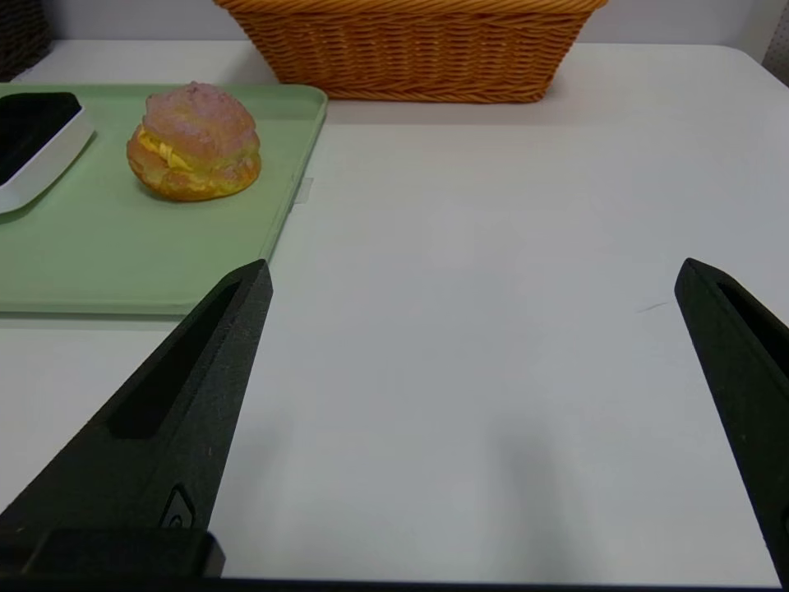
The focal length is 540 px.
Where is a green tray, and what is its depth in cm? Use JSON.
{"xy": [105, 249], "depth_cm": 30.1}
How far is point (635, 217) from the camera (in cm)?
32.8
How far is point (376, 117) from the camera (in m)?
0.432
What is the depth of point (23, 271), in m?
0.286
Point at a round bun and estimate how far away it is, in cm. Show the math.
Position in the image: (193, 146)
Endpoints: (127, 158), (254, 128)
Size in pixels = √((254 − 127)² + (158 − 128)²) = 130 px
Real size ≈ 7.8 cm
Distance = focal length × real size / size in pixels = 540 × 7.8 / 130 = 32.4 cm
